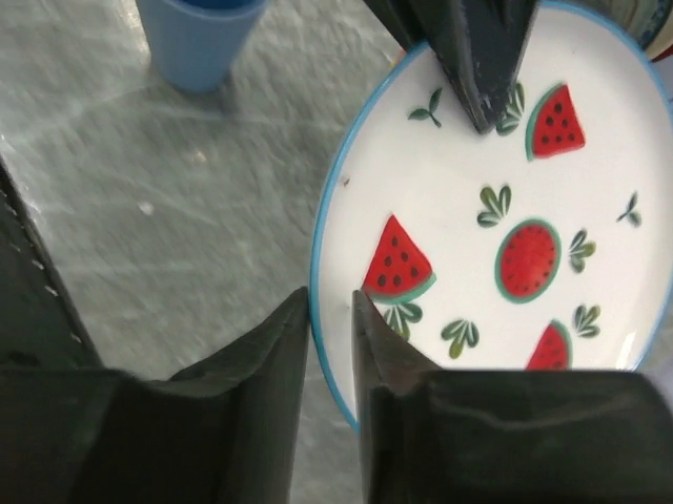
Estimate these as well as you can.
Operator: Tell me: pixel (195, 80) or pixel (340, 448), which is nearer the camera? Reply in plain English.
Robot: Pixel (195, 80).
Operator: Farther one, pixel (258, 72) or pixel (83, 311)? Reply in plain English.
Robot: Pixel (258, 72).
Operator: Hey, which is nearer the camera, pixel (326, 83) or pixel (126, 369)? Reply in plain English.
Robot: Pixel (126, 369) sits closer.
